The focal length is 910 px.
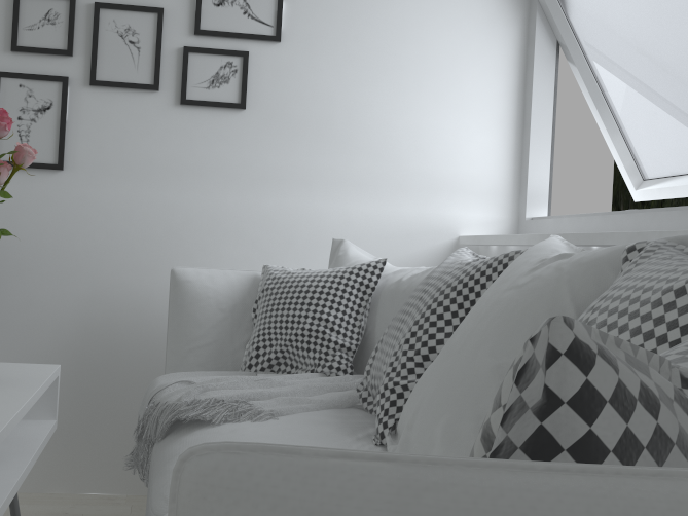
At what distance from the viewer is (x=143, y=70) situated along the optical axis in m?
2.97

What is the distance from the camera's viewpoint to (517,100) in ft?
10.6

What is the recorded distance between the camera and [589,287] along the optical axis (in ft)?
4.81

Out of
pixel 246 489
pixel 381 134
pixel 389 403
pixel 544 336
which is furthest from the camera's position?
pixel 381 134

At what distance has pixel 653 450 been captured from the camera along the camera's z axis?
42 cm

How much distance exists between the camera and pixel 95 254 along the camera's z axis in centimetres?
295

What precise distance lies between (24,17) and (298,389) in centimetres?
159

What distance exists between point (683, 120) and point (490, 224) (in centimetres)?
72

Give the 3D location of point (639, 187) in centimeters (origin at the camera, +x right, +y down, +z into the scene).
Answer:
(100, -24, 317)

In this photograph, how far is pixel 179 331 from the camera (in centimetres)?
274

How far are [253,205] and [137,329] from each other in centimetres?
57

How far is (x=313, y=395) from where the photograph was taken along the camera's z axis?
2.22 m

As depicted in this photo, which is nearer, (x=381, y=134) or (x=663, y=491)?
(x=663, y=491)

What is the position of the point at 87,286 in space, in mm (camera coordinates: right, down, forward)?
(-841, 93, 2951)

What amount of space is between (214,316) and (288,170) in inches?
24.4

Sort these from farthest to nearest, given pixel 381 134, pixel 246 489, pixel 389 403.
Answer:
pixel 381 134 > pixel 389 403 > pixel 246 489

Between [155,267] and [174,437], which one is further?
[155,267]

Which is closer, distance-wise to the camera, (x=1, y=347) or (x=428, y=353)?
(x=428, y=353)

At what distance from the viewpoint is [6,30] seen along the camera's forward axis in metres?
2.89

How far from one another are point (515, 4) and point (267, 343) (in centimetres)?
153

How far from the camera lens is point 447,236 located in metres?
3.18

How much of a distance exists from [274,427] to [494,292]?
57 cm

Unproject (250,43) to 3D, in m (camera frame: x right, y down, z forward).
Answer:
(-0.31, -0.72, 3.04)
